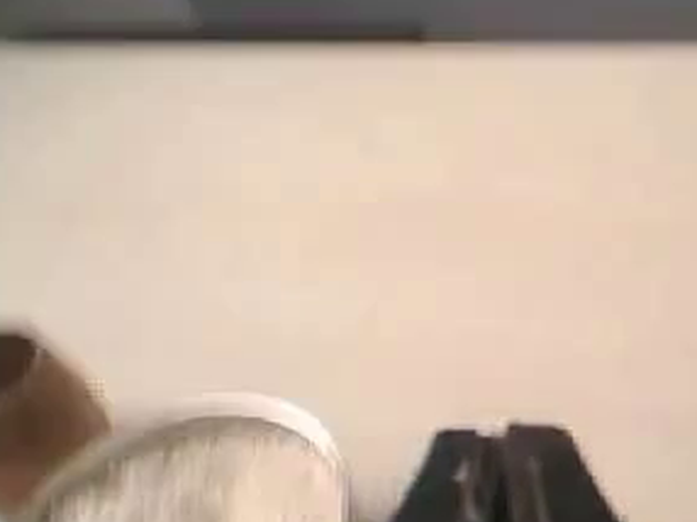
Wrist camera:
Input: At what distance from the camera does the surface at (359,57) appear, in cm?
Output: Roughly 83.2 cm from the viewpoint.
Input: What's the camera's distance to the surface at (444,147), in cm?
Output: About 71.0 cm from the camera.
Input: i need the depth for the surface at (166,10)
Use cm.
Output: 135.2 cm or so.
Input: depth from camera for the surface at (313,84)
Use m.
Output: That's 0.826 m.
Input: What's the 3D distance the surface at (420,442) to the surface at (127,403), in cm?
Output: Around 17.1 cm.
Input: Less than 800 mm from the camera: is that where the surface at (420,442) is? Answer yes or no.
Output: yes
